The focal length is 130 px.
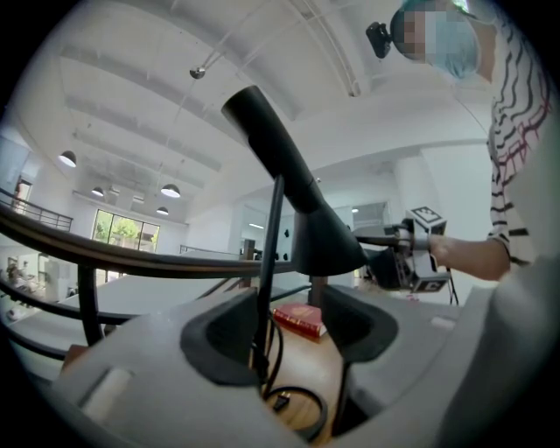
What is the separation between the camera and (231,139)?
357.0cm

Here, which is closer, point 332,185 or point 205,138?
point 205,138

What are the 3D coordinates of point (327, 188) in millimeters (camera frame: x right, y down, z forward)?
(1571, -1226, 4636)

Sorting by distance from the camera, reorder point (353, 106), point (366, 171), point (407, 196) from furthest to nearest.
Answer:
point (366, 171) → point (407, 196) → point (353, 106)

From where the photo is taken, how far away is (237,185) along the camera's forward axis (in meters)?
3.62

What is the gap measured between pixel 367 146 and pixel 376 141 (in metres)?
0.18

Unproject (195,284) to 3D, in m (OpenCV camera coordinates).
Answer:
(-1.243, 0.879, 1.537)

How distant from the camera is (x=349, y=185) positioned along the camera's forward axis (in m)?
4.25

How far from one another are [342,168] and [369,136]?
0.74 metres

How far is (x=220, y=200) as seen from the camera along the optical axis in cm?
402.7

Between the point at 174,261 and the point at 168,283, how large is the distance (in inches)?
56.64

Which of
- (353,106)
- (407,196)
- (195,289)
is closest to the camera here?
(195,289)

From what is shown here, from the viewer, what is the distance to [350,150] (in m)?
1.92

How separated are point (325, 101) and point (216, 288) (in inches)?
172.55

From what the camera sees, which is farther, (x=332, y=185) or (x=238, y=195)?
(x=332, y=185)

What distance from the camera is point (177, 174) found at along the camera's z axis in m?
4.45

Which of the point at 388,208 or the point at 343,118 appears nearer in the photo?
the point at 343,118

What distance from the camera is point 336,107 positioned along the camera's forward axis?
2.33 m

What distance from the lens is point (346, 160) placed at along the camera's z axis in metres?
1.95

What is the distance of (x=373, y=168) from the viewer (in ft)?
12.13

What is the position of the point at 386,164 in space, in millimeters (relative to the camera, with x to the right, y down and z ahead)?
(3230, -1819, 3408)

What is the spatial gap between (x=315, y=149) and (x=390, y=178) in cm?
311.0

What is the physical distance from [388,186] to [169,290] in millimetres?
5676
